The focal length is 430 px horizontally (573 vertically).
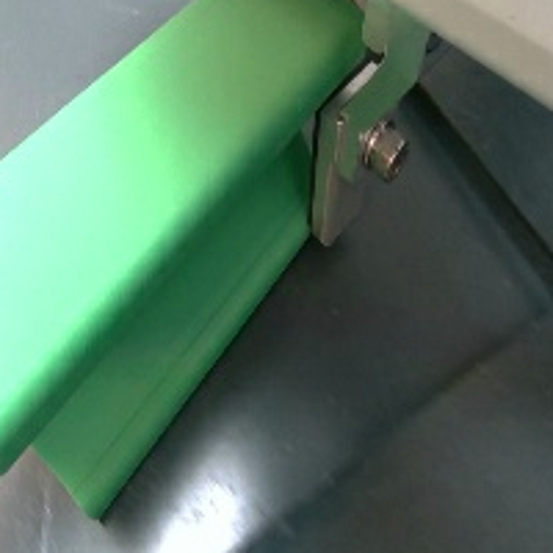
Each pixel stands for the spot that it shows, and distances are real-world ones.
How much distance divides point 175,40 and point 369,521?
0.100m

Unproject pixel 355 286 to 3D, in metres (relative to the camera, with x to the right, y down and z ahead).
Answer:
(0.026, 0.002, 0.143)

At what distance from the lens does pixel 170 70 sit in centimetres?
10.6

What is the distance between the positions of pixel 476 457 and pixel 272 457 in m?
0.052

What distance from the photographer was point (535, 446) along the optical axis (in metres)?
0.097

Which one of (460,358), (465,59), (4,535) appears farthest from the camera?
(465,59)

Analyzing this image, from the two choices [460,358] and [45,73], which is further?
[45,73]

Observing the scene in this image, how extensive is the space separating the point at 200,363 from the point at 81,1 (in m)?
0.150

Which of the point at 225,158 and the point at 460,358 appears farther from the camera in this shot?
the point at 460,358

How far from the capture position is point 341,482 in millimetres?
108

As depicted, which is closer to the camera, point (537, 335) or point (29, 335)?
point (29, 335)

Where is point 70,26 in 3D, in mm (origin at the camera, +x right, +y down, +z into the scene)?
(-92, -84, 187)

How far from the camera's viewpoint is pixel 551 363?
0.374ft

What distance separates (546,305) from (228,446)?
109 millimetres

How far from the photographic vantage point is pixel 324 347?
0.134 meters

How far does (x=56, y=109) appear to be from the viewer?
167mm

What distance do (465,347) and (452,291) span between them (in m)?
0.015

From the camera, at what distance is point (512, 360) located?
4.72 inches

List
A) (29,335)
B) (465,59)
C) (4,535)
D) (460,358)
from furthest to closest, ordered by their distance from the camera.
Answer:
(465,59) → (460,358) → (4,535) → (29,335)

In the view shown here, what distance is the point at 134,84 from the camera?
0.341ft

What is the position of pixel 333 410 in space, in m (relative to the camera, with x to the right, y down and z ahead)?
(0.016, 0.029, 0.127)

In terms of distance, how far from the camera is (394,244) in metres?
0.150
